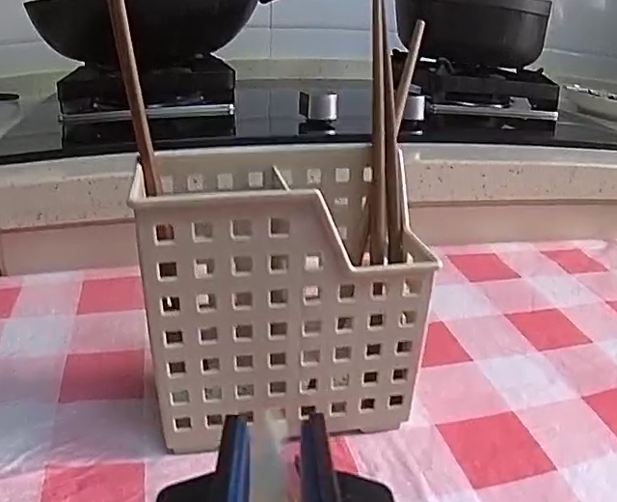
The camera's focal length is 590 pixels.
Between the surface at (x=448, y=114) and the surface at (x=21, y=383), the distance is 24.0 inches.
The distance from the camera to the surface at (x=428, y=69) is 30.7 inches.
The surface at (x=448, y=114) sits 29.8 inches from the camera.
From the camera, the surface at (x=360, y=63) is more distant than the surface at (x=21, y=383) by 28.6 inches.
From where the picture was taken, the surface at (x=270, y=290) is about 11.0 inches away.
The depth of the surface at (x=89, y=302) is 18.3 inches.
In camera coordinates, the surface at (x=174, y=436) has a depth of 12.0 inches.
